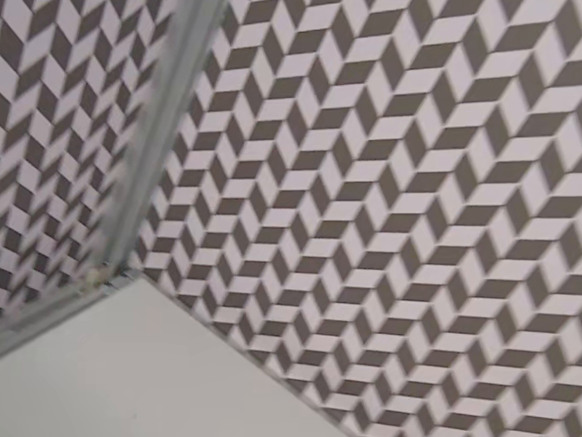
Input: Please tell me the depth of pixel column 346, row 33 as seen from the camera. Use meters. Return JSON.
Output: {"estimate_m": 0.514}
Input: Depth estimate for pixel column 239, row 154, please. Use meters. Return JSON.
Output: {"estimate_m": 0.578}
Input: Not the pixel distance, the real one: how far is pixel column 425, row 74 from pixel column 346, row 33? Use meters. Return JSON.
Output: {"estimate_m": 0.072}
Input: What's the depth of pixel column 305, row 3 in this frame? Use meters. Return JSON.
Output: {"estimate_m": 0.514}
